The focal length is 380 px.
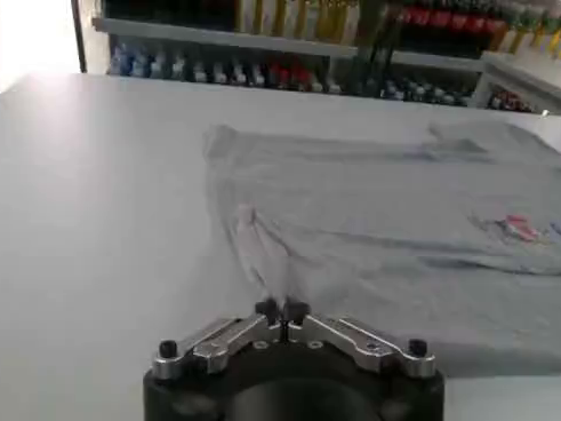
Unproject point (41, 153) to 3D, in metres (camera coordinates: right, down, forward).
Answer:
(-0.250, -0.059, 0.379)

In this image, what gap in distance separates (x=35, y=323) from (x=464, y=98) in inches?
66.91

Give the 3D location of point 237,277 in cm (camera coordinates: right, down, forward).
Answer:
(-3.3, 5.1, 28.4)

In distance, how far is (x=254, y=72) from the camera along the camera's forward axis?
1.411m

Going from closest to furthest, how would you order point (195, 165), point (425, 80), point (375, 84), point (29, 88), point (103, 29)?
1. point (195, 165)
2. point (29, 88)
3. point (103, 29)
4. point (375, 84)
5. point (425, 80)

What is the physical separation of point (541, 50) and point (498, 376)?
1.662 metres

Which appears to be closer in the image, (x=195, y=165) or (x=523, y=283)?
(x=523, y=283)

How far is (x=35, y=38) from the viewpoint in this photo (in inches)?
66.51

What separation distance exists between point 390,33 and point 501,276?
1112 mm

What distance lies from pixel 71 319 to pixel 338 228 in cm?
21.6

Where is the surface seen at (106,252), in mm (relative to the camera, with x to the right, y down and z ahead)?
(-134, 32, 282)

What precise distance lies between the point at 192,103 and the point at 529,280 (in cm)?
45.7

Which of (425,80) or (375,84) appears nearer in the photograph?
(375,84)

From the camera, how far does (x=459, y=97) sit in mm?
1571

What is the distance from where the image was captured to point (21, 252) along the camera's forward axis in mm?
267

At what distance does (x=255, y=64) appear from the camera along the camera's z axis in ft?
4.837

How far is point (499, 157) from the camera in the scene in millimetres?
546

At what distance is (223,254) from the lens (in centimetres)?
30.2

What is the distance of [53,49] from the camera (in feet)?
5.662

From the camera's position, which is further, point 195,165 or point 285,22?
point 285,22

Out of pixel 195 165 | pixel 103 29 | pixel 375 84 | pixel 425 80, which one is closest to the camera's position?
pixel 195 165

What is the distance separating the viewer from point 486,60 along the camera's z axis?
1.278m

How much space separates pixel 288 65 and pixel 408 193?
1149 millimetres
